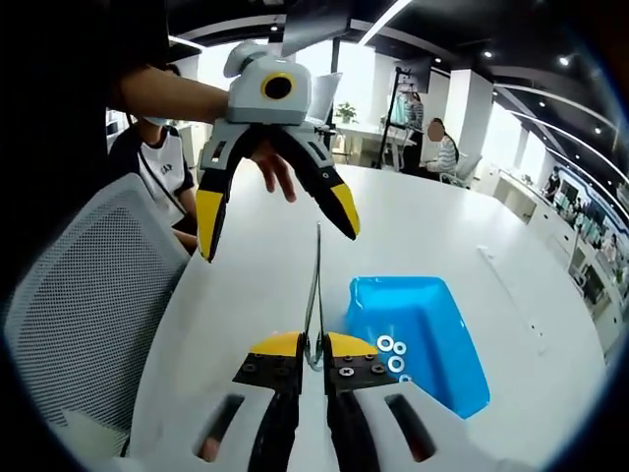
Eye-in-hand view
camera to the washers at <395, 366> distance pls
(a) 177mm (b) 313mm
(a) 177mm
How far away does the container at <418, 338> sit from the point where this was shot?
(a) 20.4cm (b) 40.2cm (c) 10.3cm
(a) 20.4cm
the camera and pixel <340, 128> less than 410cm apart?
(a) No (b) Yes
(b) Yes
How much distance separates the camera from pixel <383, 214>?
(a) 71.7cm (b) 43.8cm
(b) 43.8cm
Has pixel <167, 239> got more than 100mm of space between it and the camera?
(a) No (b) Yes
(b) Yes
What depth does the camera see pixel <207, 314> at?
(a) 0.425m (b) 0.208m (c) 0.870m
(b) 0.208m
